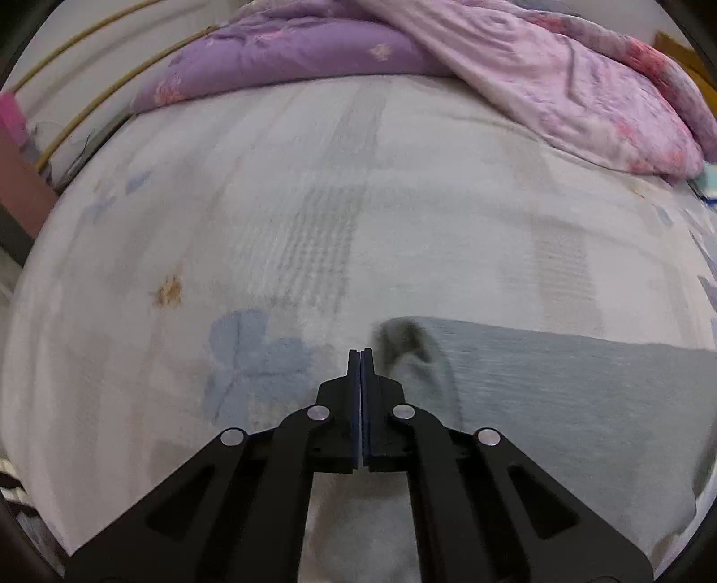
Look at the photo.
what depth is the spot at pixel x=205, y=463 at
5.6 cm

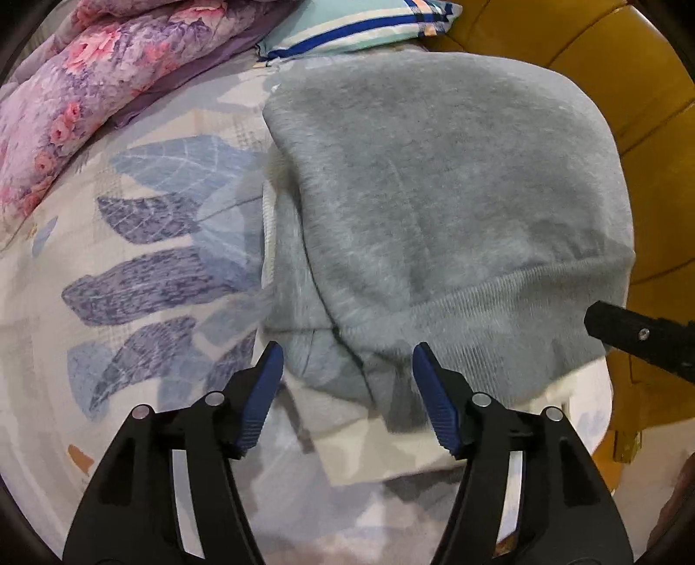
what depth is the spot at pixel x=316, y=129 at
13.0 cm

